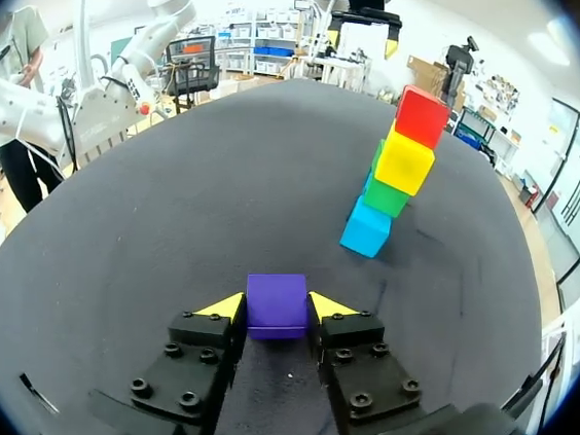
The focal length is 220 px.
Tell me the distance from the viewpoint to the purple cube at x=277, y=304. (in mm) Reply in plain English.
The purple cube at x=277, y=304 appears at a camera distance of 95 millimeters.

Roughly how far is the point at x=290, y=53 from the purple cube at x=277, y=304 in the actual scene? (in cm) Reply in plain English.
Measured in 3D, the distance from the point at x=290, y=53 to the purple cube at x=277, y=304 is 459.1 centimeters.

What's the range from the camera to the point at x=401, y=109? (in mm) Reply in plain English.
The camera sees the point at x=401, y=109 at a depth of 108 millimeters.

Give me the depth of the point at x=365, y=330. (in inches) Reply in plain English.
The point at x=365, y=330 sits 2.6 inches from the camera.

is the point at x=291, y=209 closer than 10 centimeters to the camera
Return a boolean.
False

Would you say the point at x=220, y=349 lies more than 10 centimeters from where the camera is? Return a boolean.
False

